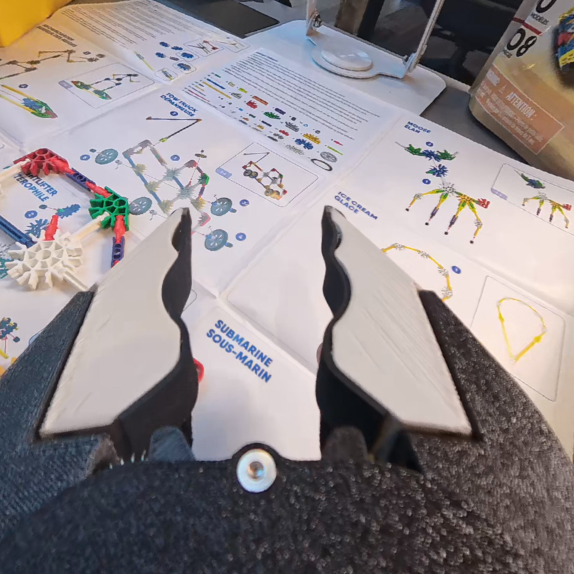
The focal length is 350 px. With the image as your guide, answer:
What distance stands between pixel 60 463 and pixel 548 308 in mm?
278

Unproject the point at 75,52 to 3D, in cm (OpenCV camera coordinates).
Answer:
(-21.2, -23.5, 30.1)

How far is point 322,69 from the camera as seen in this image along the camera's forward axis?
376mm

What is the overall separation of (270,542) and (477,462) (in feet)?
0.119

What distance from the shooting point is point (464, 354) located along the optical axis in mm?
80

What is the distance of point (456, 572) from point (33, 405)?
0.070m

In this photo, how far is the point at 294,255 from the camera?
0.226m

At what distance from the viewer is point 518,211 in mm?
292

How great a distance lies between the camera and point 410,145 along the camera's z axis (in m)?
0.319

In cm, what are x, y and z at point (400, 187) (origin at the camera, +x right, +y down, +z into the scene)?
(9.2, -8.5, 28.7)

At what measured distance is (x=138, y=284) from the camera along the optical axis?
0.299 ft

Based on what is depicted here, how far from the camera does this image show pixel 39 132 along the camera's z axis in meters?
0.237

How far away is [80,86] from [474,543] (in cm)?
37.2

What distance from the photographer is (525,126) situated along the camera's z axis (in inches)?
13.33

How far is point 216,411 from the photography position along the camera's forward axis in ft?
0.551

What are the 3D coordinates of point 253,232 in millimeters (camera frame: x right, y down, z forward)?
(-24, -39, 229)
